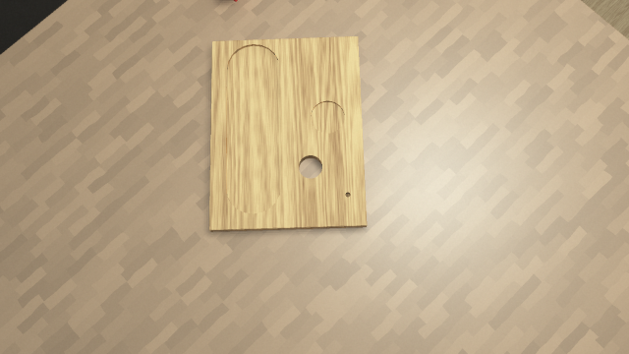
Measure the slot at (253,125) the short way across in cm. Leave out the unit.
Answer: 5
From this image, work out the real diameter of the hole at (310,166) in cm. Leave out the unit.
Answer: 2
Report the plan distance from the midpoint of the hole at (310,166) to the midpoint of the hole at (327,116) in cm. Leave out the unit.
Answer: 5
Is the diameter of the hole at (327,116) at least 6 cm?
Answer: No
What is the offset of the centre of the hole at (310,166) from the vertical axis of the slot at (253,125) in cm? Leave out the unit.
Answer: 7
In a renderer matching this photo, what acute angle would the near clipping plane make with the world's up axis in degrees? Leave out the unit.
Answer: 77
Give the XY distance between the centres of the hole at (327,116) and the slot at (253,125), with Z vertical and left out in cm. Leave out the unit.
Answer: 7
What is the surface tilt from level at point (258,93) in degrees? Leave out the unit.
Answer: 0
